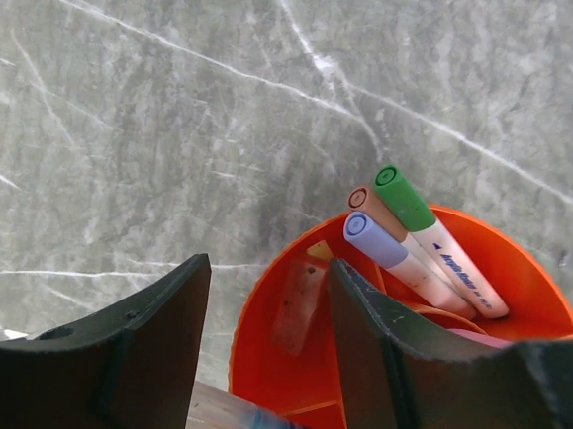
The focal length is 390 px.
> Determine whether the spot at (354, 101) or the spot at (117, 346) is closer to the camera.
The spot at (117, 346), by the look of it.
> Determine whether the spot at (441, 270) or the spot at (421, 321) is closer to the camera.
The spot at (421, 321), by the look of it.
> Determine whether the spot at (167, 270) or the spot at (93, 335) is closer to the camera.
The spot at (93, 335), by the look of it.
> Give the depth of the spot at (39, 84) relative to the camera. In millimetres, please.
I'd estimate 298 mm.
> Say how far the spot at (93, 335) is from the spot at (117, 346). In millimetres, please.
8 mm
